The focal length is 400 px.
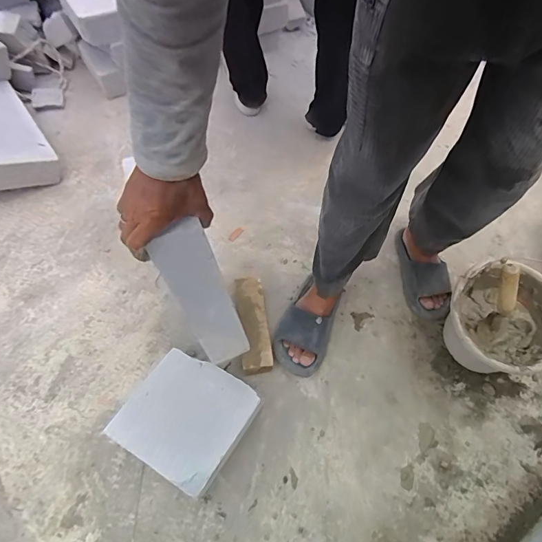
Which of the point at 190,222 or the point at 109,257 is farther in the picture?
the point at 109,257

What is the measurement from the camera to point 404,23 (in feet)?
1.31

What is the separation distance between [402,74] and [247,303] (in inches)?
22.41

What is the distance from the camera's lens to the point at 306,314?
2.730ft

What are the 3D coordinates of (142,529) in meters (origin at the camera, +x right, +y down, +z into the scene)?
(-0.223, 0.454, 0.699)

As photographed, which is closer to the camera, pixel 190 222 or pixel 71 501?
pixel 190 222

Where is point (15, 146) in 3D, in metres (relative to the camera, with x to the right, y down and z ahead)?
(-0.595, -0.291, 1.006)

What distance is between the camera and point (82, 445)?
2.527 ft

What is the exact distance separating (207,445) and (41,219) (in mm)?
696

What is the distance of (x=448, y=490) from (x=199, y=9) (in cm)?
85.9

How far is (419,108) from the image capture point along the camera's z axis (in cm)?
43.9

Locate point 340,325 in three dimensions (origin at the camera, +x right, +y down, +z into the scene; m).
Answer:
(0.162, 0.127, 0.896)

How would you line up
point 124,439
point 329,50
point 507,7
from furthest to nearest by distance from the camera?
point 329,50
point 124,439
point 507,7

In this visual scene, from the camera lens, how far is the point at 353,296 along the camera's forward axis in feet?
3.06

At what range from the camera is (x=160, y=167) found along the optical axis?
0.46 metres

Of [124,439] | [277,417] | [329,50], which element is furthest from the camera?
[329,50]

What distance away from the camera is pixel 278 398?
32.14 inches

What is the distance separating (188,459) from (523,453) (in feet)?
2.21

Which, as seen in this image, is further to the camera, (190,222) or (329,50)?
(329,50)

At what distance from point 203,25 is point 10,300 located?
802 mm

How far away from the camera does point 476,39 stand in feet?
1.25

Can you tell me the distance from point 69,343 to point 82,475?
266 millimetres

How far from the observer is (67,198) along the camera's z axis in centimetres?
105.6
